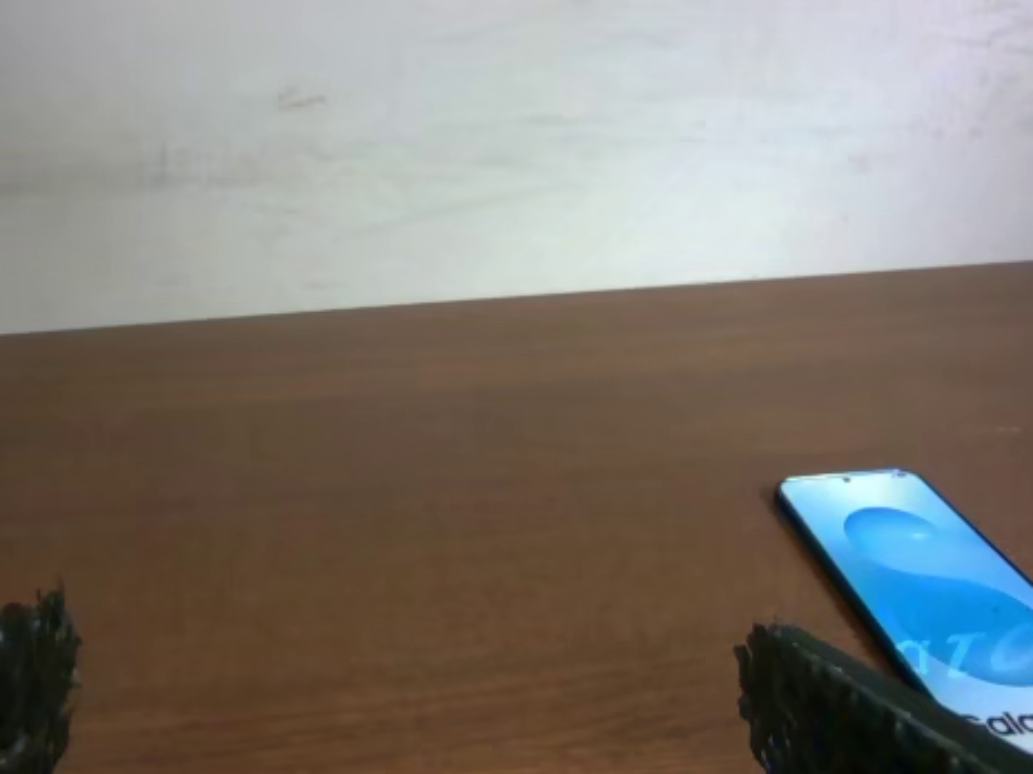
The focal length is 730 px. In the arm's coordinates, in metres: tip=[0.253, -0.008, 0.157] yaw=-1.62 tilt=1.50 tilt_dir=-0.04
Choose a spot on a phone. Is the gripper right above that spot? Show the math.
Phone: at (982, 643)
Spot straight below the gripper: below the image
Offset right in the image ≈ 0.213 m
Offset up in the image ≈ 0.135 m
Image right, in the arm's axes = (cos(yaw), sin(yaw)) = (cos(-1.62), sin(-1.62)) = (-0.049, -0.999)
Image up, in the arm's axes = (-sin(yaw), cos(yaw)) = (0.999, -0.049)
Move = offset right × image right + offset up × image up = 0.213 × (-0.049, -0.999) + 0.135 × (0.999, -0.049) = (0.124, -0.219) m
Goal = tip + move = (0.253, -0.008) + (0.124, -0.219) = (0.377, -0.227) m
Length of the move = √(0.124² + (-0.219)²) = 0.252 m
Lined up (within 0.02 m)? 0.252 ≥ 0.02, so no
